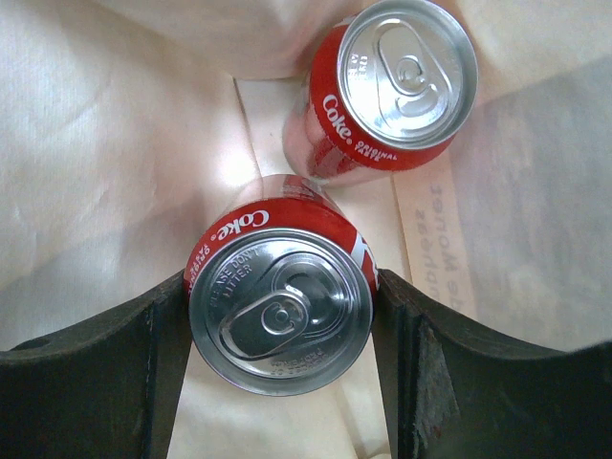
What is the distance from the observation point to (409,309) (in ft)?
0.330

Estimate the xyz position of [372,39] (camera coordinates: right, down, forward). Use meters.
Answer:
(0.023, -0.067, 0.130)

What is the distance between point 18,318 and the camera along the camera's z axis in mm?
216

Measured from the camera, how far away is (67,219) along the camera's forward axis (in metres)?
0.218

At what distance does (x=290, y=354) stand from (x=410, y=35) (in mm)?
115

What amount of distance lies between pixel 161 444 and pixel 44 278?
0.160m

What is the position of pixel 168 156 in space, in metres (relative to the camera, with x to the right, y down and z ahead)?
(-0.083, -0.046, 0.225)

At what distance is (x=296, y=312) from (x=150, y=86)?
18.2 cm

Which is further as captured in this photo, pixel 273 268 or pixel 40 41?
pixel 40 41

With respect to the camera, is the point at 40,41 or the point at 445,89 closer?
the point at 445,89

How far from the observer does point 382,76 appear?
0.131m

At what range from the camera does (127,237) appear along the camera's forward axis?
22.3 centimetres

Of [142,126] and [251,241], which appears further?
[142,126]

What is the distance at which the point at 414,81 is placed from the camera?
0.133 metres

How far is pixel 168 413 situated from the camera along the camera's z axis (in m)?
0.115

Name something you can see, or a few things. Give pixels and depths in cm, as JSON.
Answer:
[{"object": "Coke can", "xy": [282, 301], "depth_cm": 10.7}, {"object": "bag", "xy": [86, 143], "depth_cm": 21.8}]

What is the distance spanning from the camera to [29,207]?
0.215m

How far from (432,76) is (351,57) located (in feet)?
0.099
